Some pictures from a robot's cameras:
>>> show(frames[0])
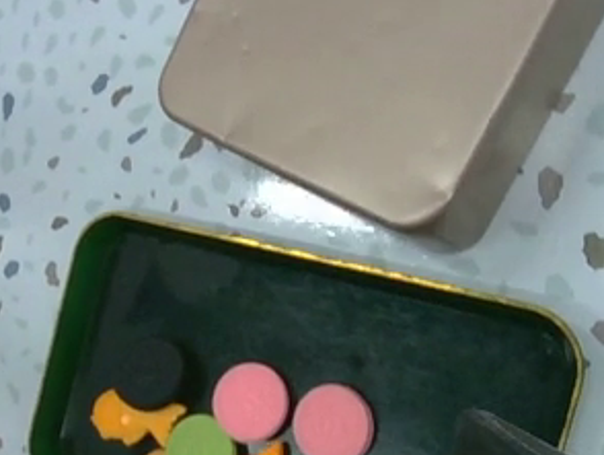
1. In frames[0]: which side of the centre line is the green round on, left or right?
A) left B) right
A
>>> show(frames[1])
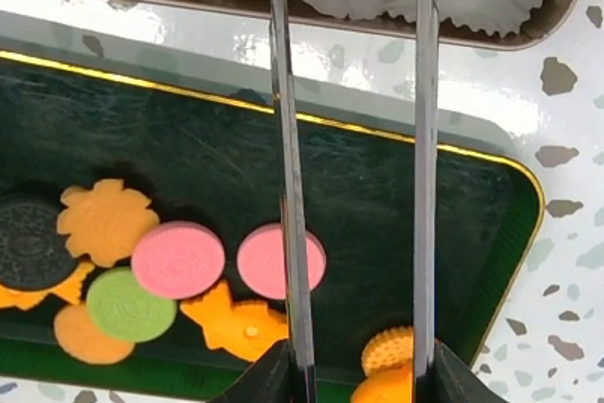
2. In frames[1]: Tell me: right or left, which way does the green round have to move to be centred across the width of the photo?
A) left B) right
B
